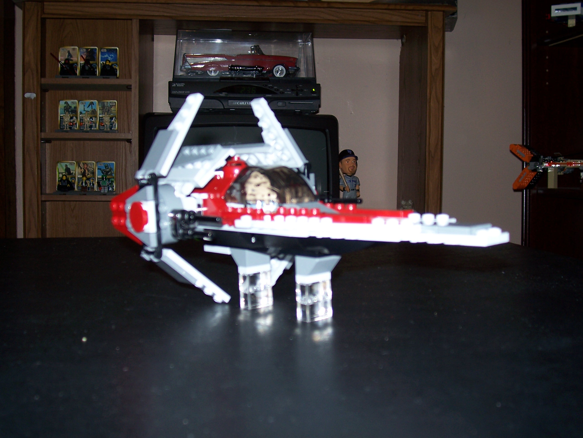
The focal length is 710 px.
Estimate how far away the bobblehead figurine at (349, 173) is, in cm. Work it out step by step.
Edges: (348, 149), (350, 198)
Physical span ≈ 12.0 cm
Span in the image = sqrt((350 - 348)^2 + (198 - 149)^2) = 49 px
Depth = focal length * physical span / span in the image = 710 * 12.0 / 49 = 173.9 cm
